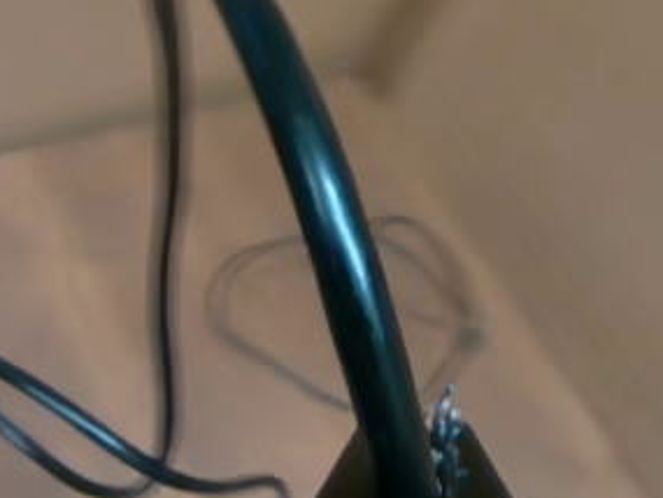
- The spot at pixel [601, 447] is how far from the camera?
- 75.4cm.
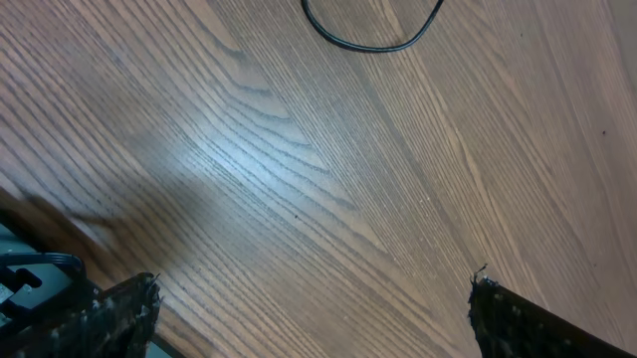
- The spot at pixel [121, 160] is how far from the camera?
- 24.3cm.
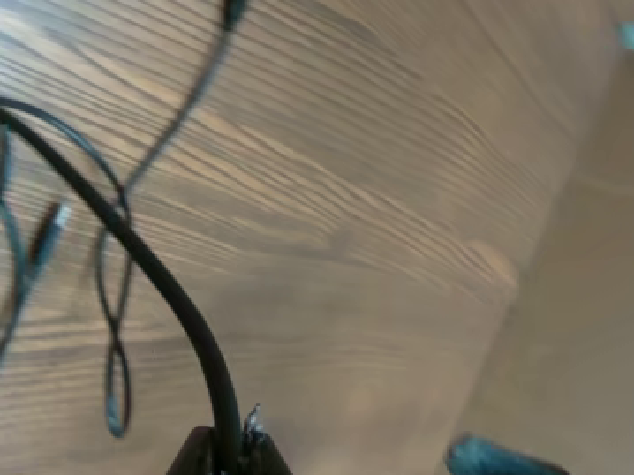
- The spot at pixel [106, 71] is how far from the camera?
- 33.4cm.
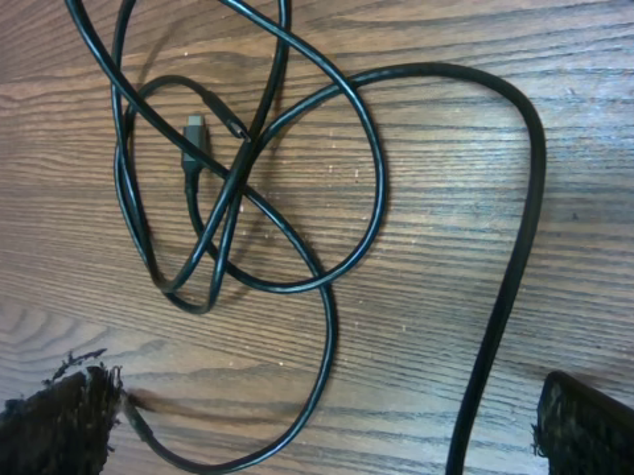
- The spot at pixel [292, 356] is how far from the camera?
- 21.3cm.
